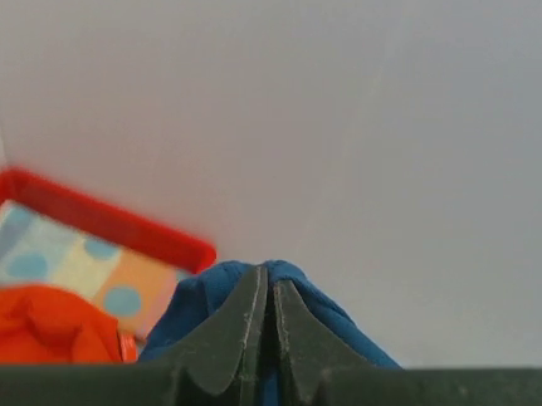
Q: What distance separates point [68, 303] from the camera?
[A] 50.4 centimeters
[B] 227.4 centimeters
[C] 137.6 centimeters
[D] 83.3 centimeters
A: A
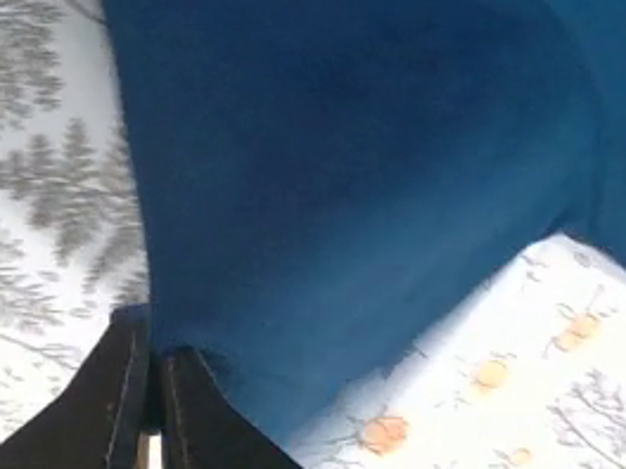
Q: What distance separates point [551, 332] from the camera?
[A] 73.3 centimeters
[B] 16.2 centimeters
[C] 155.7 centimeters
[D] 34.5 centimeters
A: D
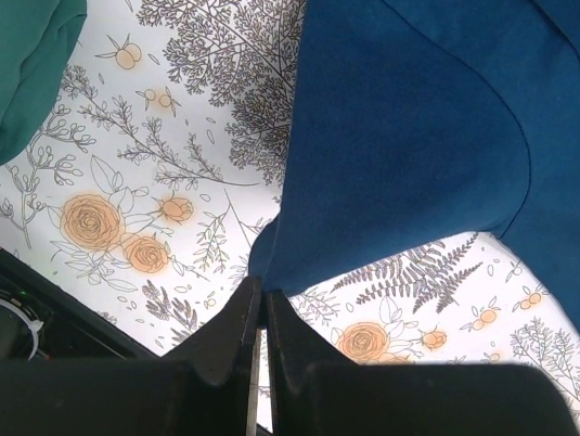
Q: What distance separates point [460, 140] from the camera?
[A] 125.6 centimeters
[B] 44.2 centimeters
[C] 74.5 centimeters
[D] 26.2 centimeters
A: D
